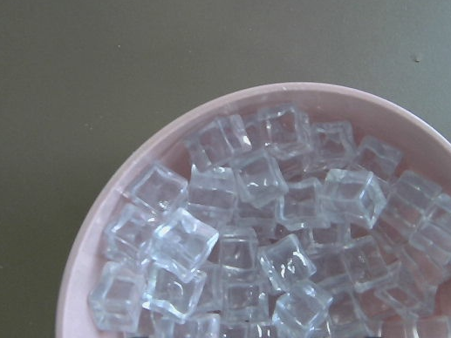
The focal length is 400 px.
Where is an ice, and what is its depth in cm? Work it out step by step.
Location: (182, 242)
Endpoints: (165, 268), (196, 219)
Apparent span = √((196 − 165)² + (268 − 219)²) = 58 px
Real span ≈ 2.7 cm
Distance = focal length × real span / apparent span = 400 × 2.7 / 58 = 18.6 cm
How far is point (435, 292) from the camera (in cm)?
20.8
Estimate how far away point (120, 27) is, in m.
0.257
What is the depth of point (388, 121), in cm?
18.8
